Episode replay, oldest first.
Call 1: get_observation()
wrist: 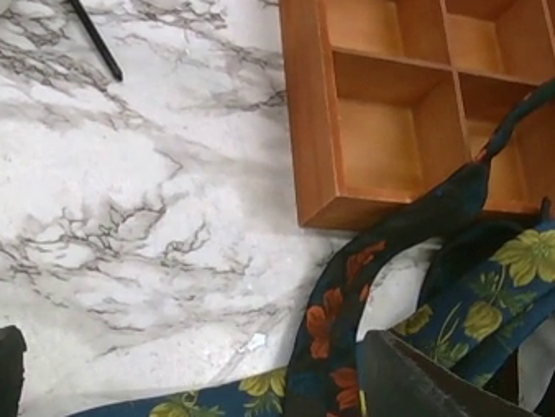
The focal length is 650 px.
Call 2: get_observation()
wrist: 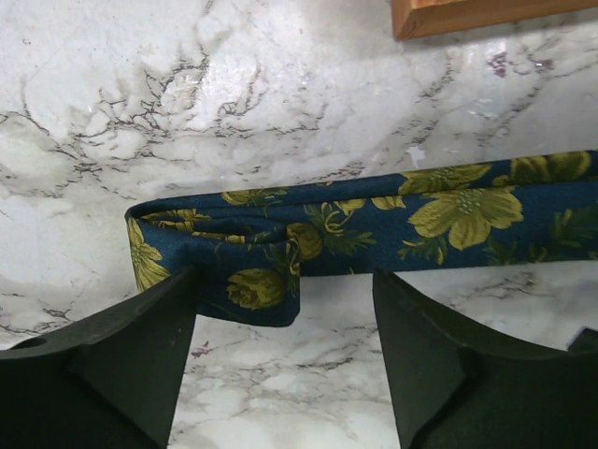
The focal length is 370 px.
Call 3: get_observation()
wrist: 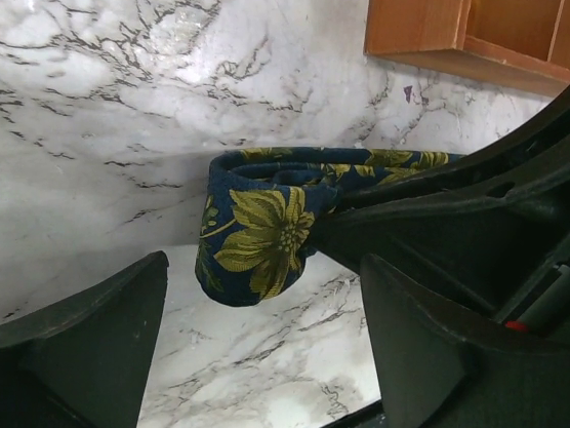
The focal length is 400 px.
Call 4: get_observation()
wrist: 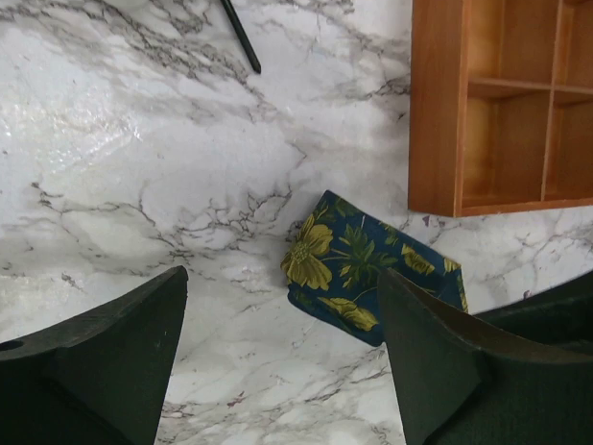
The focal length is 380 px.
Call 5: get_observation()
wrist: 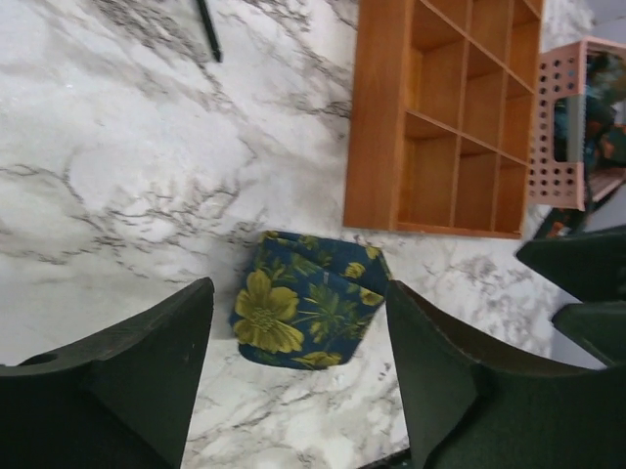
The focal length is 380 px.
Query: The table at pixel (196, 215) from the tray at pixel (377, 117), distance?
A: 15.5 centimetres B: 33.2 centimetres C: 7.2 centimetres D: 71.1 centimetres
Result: A
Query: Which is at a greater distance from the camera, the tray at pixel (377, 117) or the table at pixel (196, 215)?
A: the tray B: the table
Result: A
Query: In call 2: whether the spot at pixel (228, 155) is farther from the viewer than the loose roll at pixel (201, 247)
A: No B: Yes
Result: B
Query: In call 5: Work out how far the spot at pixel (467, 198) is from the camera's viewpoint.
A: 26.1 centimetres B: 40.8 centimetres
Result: B
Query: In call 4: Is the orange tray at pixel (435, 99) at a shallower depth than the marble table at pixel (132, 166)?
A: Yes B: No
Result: B
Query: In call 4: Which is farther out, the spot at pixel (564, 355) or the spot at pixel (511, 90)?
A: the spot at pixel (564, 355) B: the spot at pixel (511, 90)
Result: B
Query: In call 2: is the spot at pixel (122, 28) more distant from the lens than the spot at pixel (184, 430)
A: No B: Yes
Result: A
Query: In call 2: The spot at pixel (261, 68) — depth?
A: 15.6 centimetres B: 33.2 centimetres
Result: A
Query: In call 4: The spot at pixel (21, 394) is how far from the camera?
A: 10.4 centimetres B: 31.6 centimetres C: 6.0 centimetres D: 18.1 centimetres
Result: C
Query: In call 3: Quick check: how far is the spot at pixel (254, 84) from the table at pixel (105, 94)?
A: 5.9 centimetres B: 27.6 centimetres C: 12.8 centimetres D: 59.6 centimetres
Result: A
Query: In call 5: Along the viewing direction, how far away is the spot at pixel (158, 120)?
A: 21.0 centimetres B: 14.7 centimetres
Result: A
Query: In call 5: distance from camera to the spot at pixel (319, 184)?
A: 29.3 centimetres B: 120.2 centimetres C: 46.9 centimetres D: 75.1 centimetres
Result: A
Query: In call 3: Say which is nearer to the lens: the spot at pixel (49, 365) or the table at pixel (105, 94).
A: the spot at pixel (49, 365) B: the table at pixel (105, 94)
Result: A
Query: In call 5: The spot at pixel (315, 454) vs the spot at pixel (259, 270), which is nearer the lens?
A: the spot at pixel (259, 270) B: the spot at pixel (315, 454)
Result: A
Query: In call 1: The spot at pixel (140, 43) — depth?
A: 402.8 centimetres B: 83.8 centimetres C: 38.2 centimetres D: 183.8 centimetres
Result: C
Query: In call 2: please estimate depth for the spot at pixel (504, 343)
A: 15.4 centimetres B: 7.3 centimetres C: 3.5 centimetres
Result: B
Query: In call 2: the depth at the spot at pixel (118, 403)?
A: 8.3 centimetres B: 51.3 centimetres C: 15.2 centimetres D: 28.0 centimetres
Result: A
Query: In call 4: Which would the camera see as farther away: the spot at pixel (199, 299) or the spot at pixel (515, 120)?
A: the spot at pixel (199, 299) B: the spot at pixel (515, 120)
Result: B
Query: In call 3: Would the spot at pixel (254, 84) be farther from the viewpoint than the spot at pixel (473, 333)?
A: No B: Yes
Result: B
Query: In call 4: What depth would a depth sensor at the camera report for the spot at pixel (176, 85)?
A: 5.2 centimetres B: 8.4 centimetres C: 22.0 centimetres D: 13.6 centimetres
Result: C
